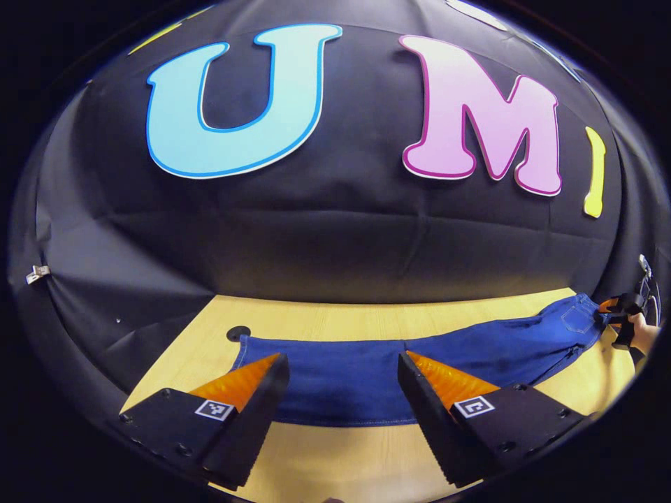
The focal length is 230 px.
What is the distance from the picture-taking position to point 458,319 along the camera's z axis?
0.439 metres

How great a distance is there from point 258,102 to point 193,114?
10.5cm

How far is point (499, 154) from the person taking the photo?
0.800 feet

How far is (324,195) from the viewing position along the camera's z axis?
0.312 m

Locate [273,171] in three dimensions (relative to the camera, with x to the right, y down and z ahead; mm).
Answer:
(-87, -128, 288)

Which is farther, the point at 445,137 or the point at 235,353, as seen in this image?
the point at 235,353

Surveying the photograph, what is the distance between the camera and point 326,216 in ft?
1.107

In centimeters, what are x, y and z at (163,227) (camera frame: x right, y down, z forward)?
(-34.4, -5.7, 35.0)

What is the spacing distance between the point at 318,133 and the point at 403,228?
0.685 feet

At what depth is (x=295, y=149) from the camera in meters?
0.271

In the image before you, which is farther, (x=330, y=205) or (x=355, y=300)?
(x=355, y=300)

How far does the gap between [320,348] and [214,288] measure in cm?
30.7

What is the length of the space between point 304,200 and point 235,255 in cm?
19.5

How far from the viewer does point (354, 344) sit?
15.17 inches

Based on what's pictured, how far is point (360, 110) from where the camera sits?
238mm

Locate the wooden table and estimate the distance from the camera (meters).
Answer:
(329, 321), 0.457 meters

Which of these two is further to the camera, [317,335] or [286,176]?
[317,335]

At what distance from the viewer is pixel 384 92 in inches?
8.70
